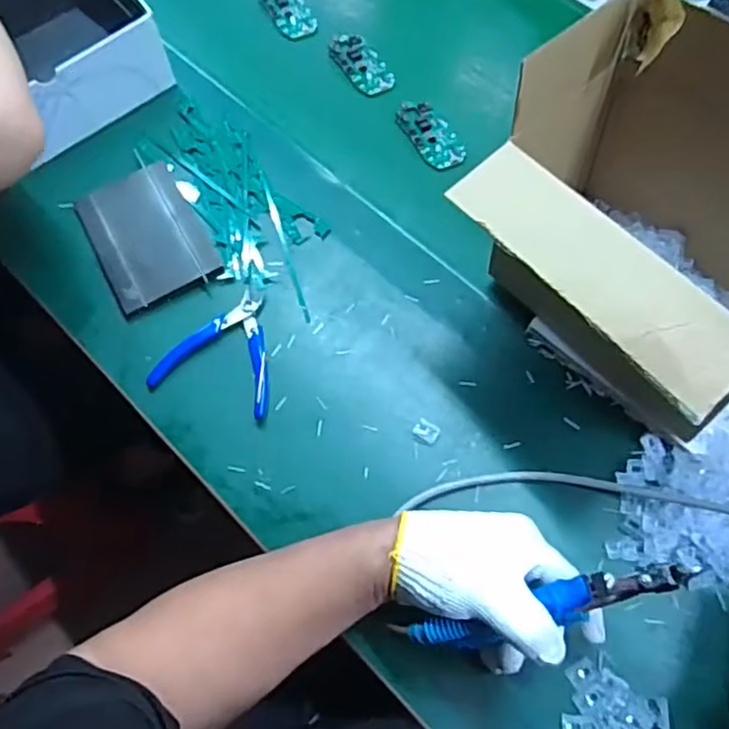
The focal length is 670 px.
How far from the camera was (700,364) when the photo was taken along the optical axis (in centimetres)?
39.8

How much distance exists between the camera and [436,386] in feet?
1.939

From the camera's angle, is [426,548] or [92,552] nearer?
[426,548]

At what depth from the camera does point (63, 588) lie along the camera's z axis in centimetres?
107.5

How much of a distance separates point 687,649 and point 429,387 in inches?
11.07

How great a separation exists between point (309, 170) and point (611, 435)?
1.290 ft

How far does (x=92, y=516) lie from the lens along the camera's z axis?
1.054m

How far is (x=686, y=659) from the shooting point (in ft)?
1.650

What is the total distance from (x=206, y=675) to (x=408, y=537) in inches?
6.16

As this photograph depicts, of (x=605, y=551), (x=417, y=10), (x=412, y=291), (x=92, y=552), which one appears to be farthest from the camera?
(x=92, y=552)

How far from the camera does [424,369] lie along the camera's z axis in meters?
0.597

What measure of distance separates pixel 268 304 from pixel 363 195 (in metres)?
0.160

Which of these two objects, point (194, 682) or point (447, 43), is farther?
point (447, 43)

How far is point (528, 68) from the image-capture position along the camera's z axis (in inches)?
17.49

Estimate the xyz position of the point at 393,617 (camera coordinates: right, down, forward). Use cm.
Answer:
(2.2, 19.3, 51.5)

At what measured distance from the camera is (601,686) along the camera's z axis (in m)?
0.488

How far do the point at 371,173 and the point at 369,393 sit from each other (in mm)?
250

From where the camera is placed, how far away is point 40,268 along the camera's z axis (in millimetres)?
630

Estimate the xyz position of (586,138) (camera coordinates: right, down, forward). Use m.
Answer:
(0.183, -0.187, 0.558)

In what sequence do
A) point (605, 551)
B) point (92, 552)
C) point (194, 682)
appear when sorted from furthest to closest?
point (92, 552) > point (605, 551) > point (194, 682)

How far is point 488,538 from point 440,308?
236 millimetres

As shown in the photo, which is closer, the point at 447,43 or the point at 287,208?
the point at 287,208

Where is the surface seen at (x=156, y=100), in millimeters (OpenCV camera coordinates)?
(-225, -285, 730)
